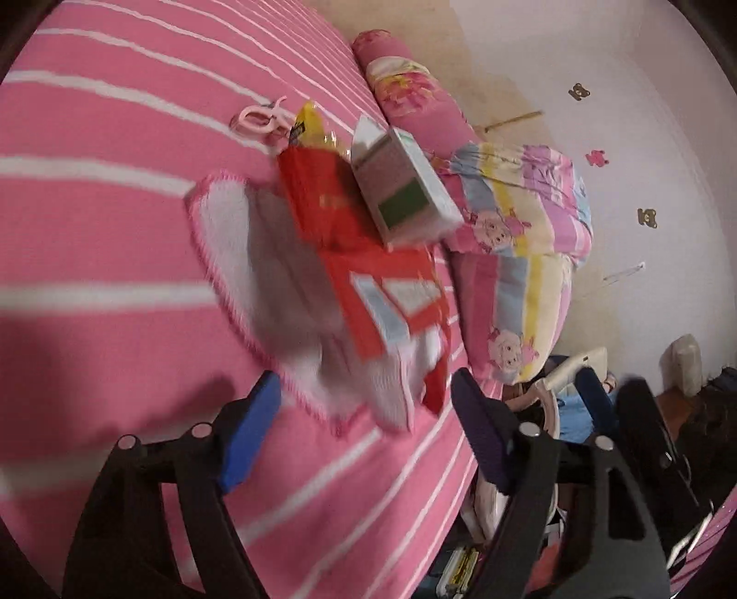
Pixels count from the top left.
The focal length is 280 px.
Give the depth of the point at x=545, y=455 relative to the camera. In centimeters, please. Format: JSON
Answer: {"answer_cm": 5.9}
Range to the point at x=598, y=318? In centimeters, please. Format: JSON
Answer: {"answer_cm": 136.2}
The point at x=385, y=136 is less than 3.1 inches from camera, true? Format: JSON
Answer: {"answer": false}
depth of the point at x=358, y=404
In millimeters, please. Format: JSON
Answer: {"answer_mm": 223}
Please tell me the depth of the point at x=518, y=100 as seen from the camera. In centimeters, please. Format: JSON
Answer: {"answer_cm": 144.1}
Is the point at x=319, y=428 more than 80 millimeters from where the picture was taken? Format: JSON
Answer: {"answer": true}
